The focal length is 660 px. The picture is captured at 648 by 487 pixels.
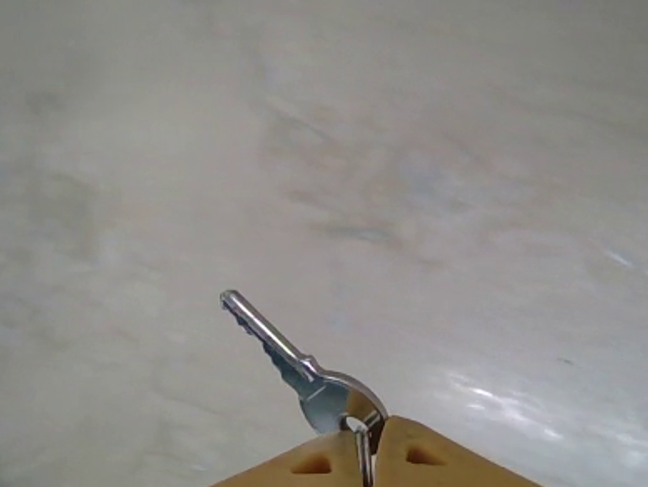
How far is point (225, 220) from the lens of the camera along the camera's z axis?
0.250 meters

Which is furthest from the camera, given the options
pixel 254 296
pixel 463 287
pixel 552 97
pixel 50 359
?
pixel 50 359

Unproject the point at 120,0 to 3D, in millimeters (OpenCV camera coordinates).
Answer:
(-84, -100, 273)

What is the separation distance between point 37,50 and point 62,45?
0.078 feet

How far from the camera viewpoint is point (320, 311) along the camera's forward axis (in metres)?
0.225

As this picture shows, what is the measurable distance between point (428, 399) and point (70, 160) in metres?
0.212

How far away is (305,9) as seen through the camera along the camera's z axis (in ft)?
0.685

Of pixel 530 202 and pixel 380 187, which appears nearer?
pixel 530 202

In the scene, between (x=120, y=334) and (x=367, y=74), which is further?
(x=120, y=334)

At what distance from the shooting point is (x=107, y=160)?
29.7 cm

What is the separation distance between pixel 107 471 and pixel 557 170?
0.912ft

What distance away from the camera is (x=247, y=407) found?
0.849 feet

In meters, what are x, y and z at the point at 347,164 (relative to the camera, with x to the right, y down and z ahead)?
(0.008, -0.025, 0.207)

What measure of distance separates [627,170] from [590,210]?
0.043 feet

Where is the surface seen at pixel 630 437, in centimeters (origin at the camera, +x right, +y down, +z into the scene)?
(7.7, 4.9, 16.0)

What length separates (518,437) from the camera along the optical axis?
0.182m

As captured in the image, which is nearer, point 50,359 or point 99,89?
point 99,89

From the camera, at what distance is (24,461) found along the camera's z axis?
40.7 centimetres

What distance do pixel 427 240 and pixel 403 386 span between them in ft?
0.157

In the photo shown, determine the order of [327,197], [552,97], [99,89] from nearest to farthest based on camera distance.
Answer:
[552,97]
[327,197]
[99,89]

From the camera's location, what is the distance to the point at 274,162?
9.00 inches

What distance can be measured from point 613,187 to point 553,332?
0.041 meters

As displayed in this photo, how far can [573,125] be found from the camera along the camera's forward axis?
0.518ft
